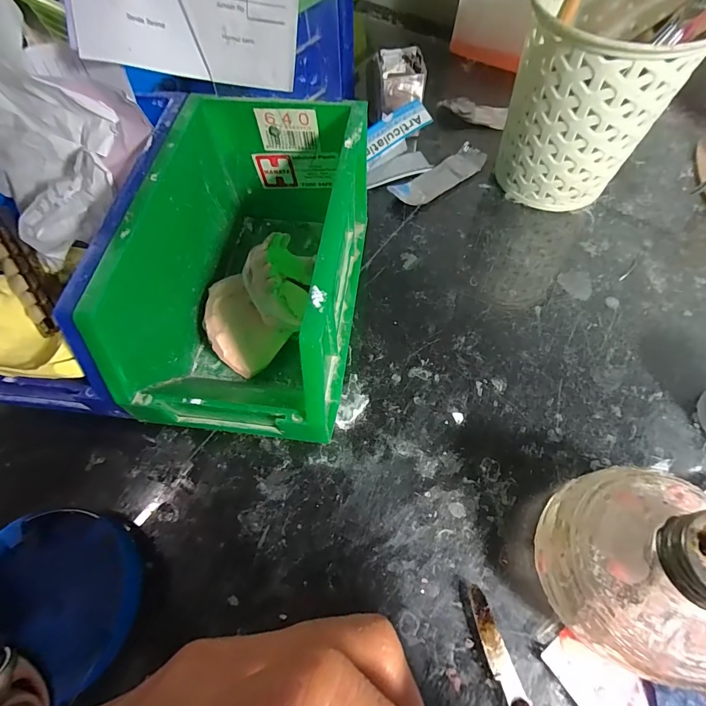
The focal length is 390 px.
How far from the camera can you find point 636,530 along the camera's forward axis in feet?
0.481

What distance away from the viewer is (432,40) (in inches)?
15.67

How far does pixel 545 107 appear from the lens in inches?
9.22

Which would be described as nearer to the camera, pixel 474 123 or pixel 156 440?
pixel 156 440

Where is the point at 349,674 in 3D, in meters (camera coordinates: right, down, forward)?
(-0.001, 0.061, 0.075)

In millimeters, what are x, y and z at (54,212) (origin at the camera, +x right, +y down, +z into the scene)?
(-157, -74, 207)

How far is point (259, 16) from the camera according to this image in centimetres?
20.2

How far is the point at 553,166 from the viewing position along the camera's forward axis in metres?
0.259

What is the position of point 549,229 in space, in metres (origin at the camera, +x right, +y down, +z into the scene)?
(0.142, -0.089, 0.284)

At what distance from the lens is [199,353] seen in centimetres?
23.9

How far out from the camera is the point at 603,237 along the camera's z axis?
0.915 ft

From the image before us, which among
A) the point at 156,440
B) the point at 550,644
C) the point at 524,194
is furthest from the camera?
the point at 524,194

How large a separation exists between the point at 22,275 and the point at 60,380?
55 mm

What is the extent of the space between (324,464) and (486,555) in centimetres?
9.1

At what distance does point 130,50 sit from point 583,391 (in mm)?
304

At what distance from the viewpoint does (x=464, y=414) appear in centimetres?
22.2

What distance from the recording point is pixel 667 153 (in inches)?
12.29

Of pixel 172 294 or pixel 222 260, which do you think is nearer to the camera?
pixel 172 294

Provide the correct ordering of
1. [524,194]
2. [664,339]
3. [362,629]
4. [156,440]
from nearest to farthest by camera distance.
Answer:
[362,629] < [156,440] < [664,339] < [524,194]

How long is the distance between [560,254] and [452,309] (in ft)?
0.298

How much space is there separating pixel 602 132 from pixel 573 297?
0.319 ft

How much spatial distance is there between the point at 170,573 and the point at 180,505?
31 mm
